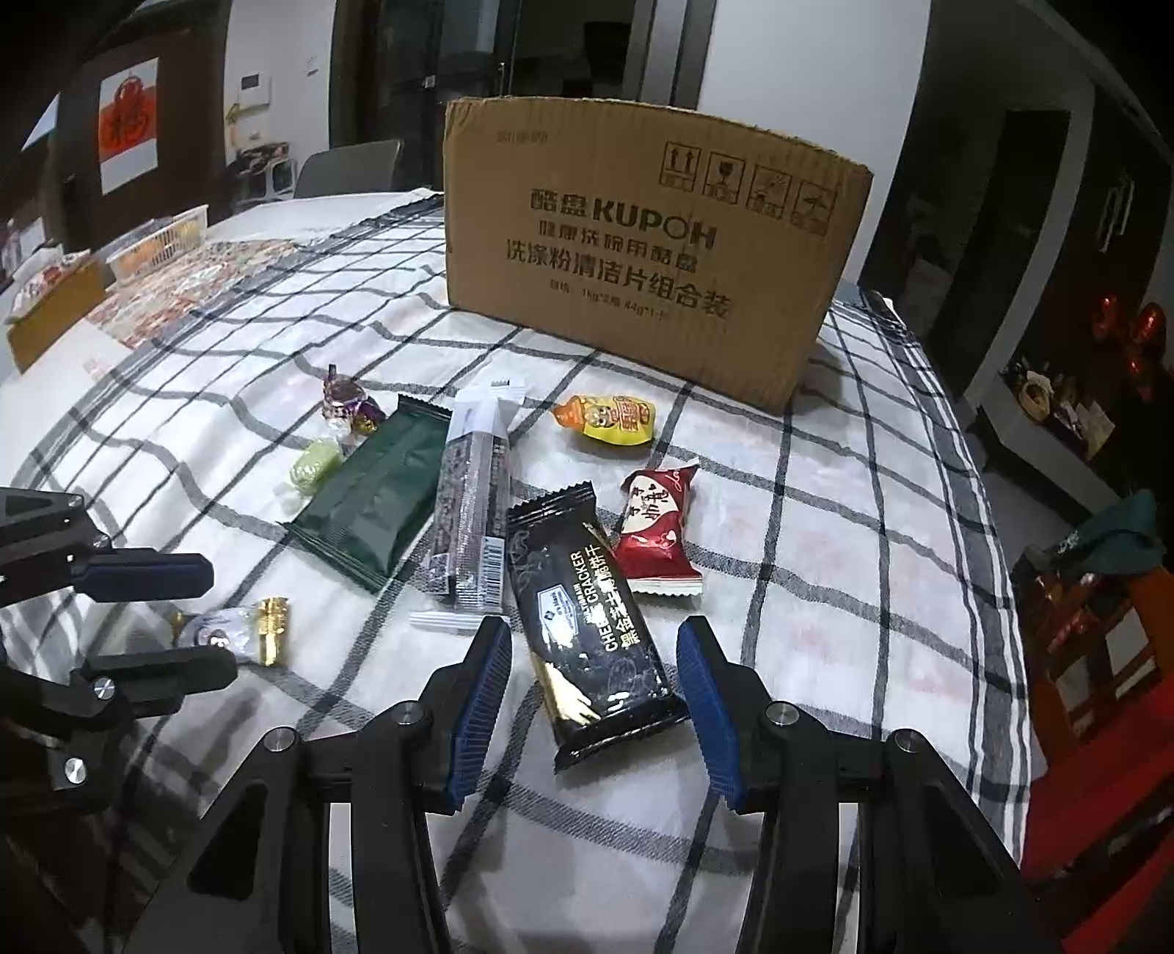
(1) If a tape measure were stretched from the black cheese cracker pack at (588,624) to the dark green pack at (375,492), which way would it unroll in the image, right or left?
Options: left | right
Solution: left
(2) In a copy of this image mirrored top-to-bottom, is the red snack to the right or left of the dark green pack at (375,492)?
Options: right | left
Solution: right
